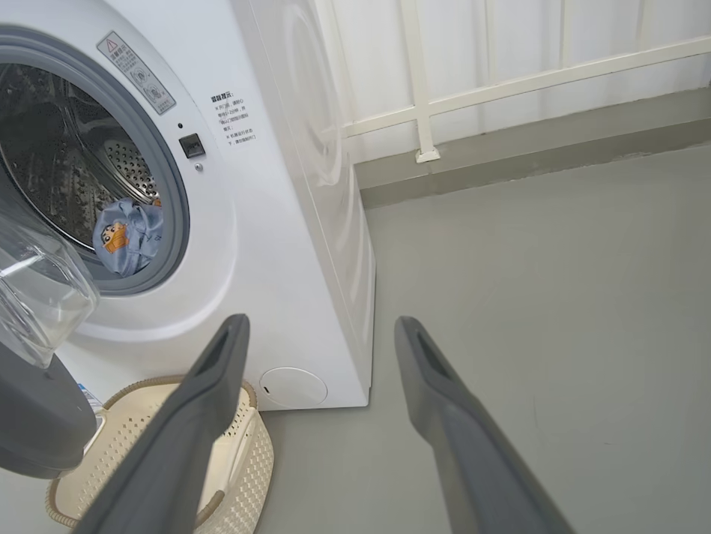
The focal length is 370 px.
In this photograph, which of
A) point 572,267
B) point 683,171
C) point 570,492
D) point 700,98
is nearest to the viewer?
point 570,492

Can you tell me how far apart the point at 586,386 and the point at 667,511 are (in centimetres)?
15.5

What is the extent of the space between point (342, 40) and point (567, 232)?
2.261 feet

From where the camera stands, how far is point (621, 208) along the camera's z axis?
0.81 m

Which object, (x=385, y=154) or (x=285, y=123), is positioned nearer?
(x=285, y=123)

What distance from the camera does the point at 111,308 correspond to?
0.48 m

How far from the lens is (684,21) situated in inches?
35.44

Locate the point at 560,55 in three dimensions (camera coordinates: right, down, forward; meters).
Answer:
(0.505, -0.523, 0.952)

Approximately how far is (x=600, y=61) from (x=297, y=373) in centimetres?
104.7

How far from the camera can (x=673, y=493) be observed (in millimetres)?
387

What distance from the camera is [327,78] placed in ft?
1.77

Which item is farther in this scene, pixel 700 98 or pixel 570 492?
pixel 700 98

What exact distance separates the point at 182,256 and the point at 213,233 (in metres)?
0.06

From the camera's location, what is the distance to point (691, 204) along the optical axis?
0.76 m

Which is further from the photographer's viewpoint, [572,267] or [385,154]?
[385,154]

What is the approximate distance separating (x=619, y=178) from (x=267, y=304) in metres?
0.88

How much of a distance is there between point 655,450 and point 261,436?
1.448ft

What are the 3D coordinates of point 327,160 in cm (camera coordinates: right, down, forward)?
(-3.7, -14.1, 48.8)

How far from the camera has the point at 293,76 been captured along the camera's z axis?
38.3 centimetres

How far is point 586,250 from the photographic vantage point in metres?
0.73

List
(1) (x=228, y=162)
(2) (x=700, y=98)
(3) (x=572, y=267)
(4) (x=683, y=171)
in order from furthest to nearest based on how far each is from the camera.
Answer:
(2) (x=700, y=98) → (4) (x=683, y=171) → (3) (x=572, y=267) → (1) (x=228, y=162)

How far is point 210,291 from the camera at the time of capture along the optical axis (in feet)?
1.45

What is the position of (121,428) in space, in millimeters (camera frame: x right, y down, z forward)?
(-355, 248, 518)
